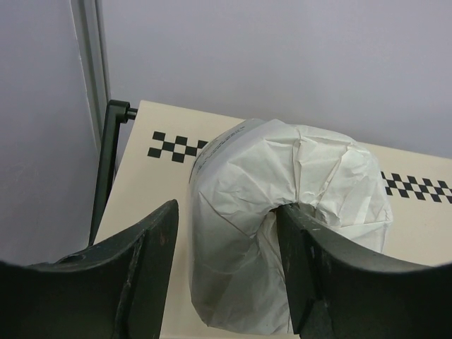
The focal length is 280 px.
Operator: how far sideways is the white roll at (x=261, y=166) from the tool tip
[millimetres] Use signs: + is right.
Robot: 16
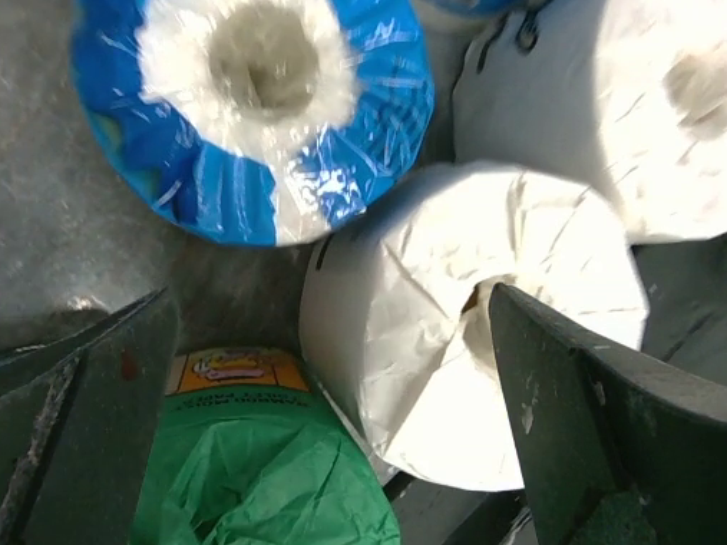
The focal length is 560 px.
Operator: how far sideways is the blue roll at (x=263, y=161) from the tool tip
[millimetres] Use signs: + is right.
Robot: -20
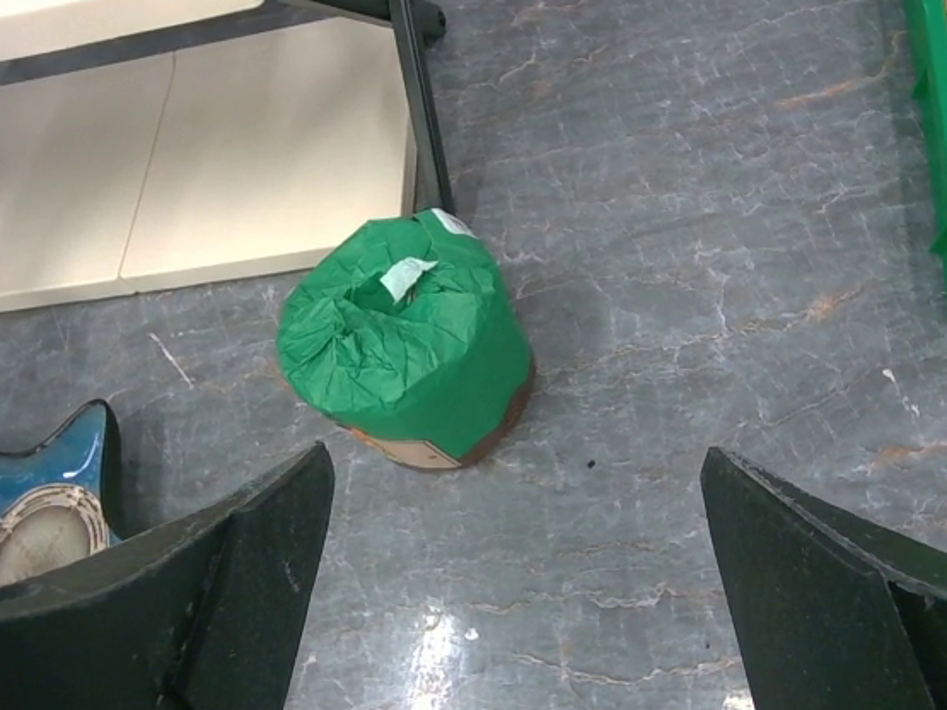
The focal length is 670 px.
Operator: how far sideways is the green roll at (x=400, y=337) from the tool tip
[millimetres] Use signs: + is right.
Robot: -56
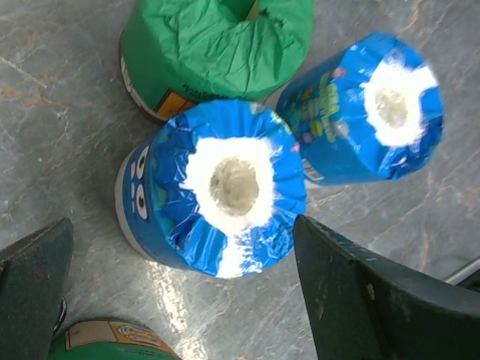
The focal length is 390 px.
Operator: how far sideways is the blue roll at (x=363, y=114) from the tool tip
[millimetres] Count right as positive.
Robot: 126
